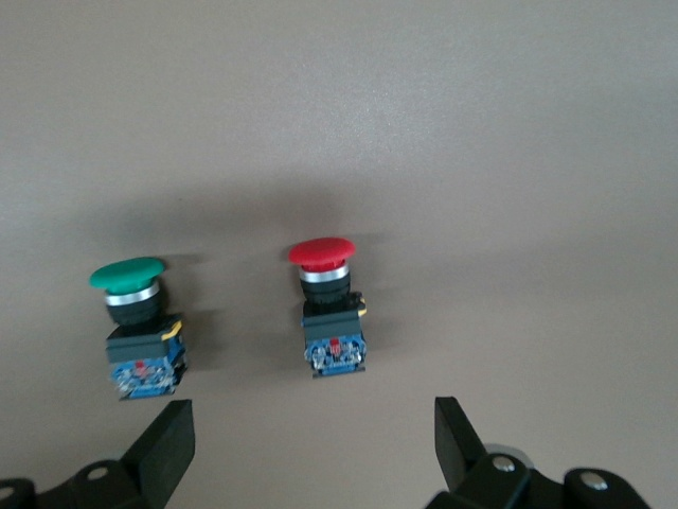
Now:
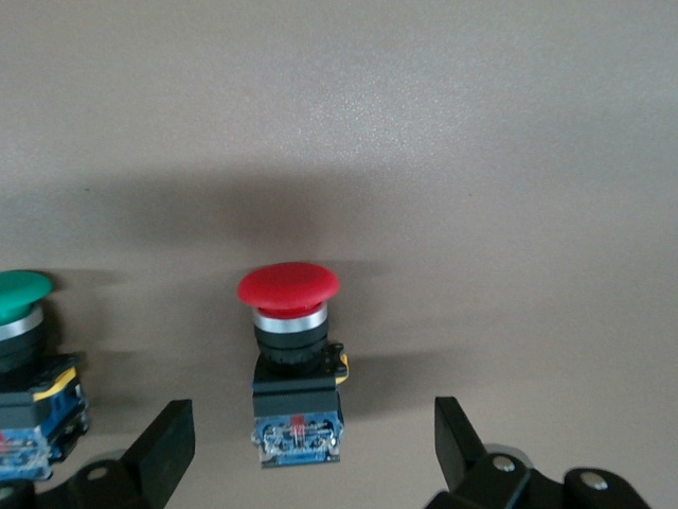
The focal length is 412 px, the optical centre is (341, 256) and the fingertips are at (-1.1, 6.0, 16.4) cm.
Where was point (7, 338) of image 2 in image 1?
[142, 300]
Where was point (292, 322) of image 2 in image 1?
[325, 274]
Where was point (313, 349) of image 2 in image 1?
[341, 292]
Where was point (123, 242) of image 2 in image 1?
[206, 233]
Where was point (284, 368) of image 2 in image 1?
[323, 307]
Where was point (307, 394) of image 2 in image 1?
[340, 323]
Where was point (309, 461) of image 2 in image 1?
[345, 371]
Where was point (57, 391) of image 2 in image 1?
[174, 335]
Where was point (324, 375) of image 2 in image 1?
[350, 310]
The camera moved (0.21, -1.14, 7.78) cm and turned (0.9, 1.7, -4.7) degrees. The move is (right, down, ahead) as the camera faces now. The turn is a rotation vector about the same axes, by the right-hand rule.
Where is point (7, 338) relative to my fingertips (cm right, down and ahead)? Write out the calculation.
Same point in image 1: (142, 300)
Lens distortion: small
With the camera's turn undone = (142, 300) rotated by (-0.9, -1.7, 4.7) degrees = (123, 290)
Shift in x = 123 - 7 = 116 px
Pixels from centre = 123 - 341 = -218 px
Depth = (focal length × move right - pixels from centre × move ahead) / shift = (412 × 0.21 - (-218) × 7.78) / 116 = (86.52 - (-1696.04)) / 116 = 1782.56 / 116 = 15.4 cm
Right of the camera = (x - centre x) × depth / focal length = (7 - 341) × 15.4 / 412 = -12.5 cm
Down from the camera = (y - centre y) × depth / focal length = (338 - 256) × 15.4 / 412 = 3.1 cm
From the fingertips = (right, down, depth) - fingertips = (-12.5, 3.1, 15.4) - (-1.1, 6.0, 16.4) = (-11.4, -2.9, -1.0) cm
Would closing now pinch that exact spot? no
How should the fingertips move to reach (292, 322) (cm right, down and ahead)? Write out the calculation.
Same point in image 1: (325, 274)
Lens distortion: small
With the camera's turn undone = (325, 274) rotated by (-0.9, -1.7, 4.7) degrees = (311, 279)
Shift in y = 279 - 322 = -43 px
Pixels from centre = 279 - 256 = 23 px
Depth = (focal length × move down - pixels from centre × move ahead) / shift = (412 × (-1.14) - 23 × 7.78) / (-43) = (-469.68 - 178.94) / (-43) = -648.62 / (-43) = 15.1 cm
Right of the camera = (x - centre x) × depth / focal length = (292 - 341) × 15.1 / 412 = -1.8 cm
Down from the camera = (y - centre y) × depth / focal length = (322 - 256) × 15.1 / 412 = 2.4 cm
From the fingertips = (right, down, depth) - fingertips = (-1.8, 2.4, 15.1) - (-1.1, 6.0, 16.4) = (-0.7, -3.6, -1.3) cm
Would closing now pinch that exact spot? no
